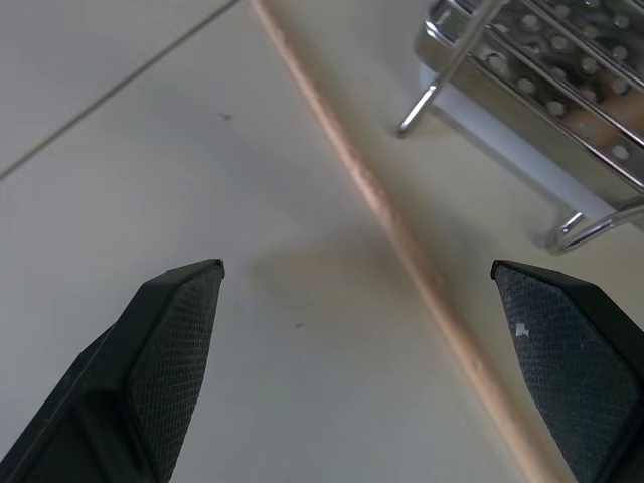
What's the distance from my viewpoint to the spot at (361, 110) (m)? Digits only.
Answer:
0.127
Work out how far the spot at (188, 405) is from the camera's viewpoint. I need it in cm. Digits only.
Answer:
7.5
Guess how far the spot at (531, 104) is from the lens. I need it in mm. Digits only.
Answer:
103
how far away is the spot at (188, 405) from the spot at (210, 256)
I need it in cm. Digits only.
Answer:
4.8
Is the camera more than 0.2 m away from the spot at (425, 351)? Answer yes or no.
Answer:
No
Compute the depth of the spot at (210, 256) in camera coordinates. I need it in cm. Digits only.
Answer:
11.4
